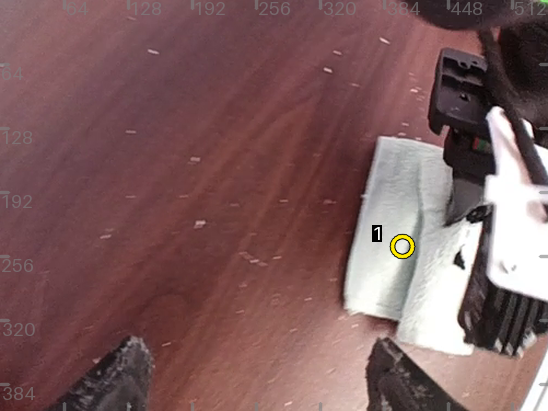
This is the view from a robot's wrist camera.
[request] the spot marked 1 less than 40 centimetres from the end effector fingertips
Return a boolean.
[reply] true
